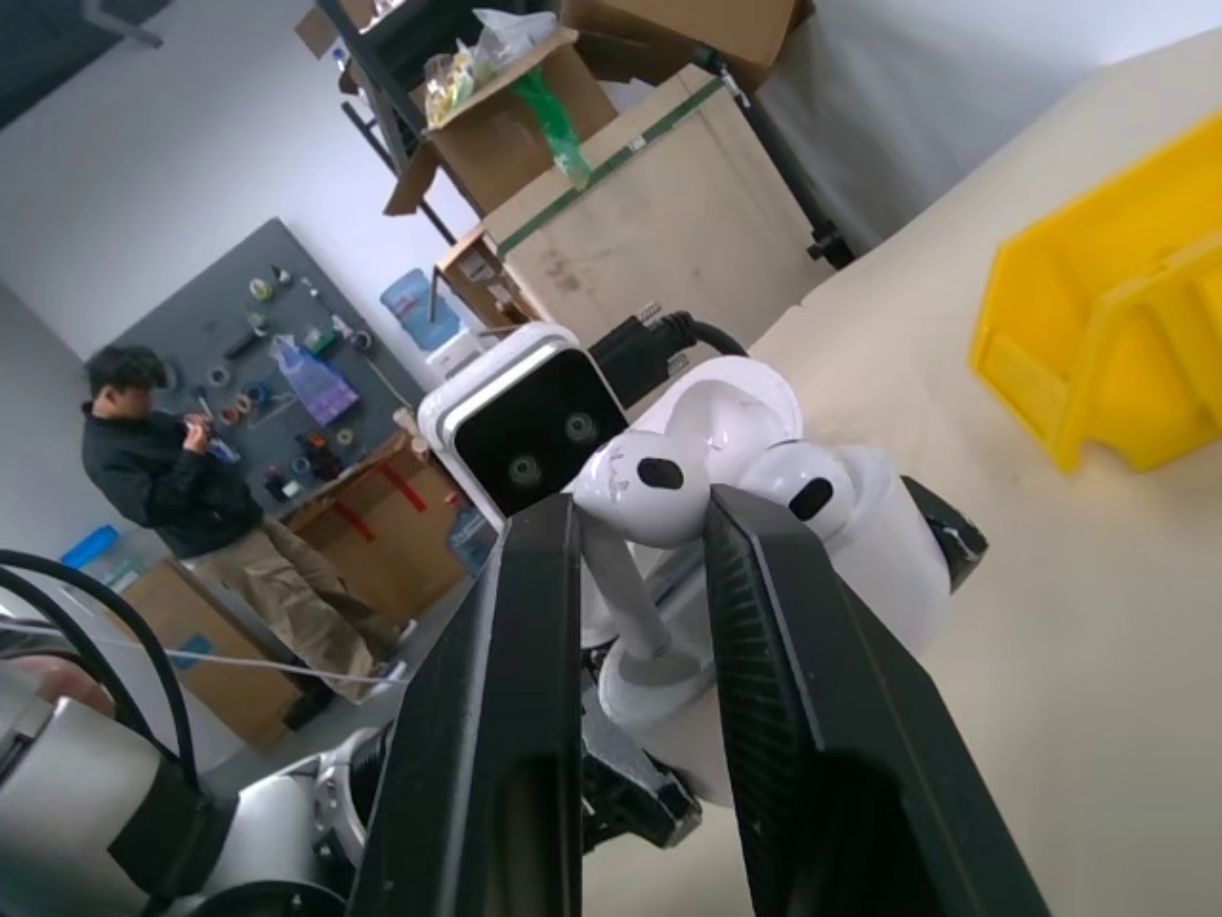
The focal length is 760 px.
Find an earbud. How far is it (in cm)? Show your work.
Pixel: (642, 486)
Edges: (585, 466), (705, 506)
Size in pixels = √((705 − 585)² + (506 − 466)²) = 126 px
True size ≈ 1.7 cm
Distance from the camera = focal length × true size ÷ size in pixels = 760 × 1.7 ÷ 126 = 10.3 cm
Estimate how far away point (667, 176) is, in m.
1.062
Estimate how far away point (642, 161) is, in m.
1.052
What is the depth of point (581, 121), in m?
1.053
